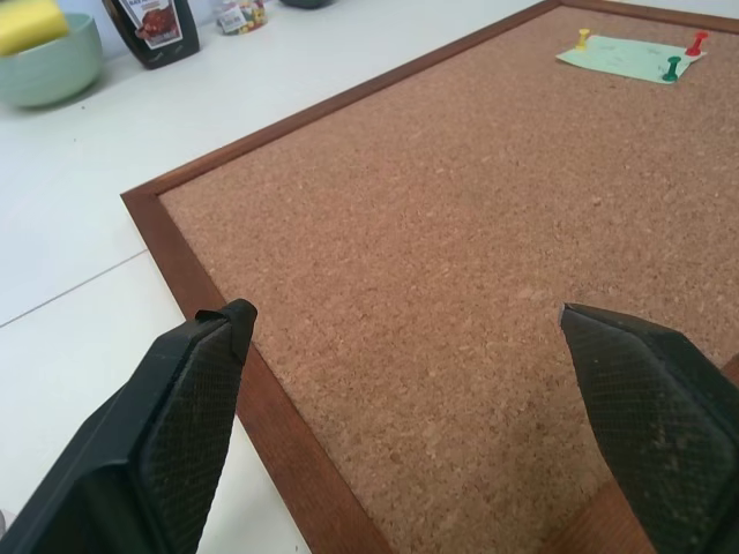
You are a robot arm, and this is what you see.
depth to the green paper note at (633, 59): 29 centimetres
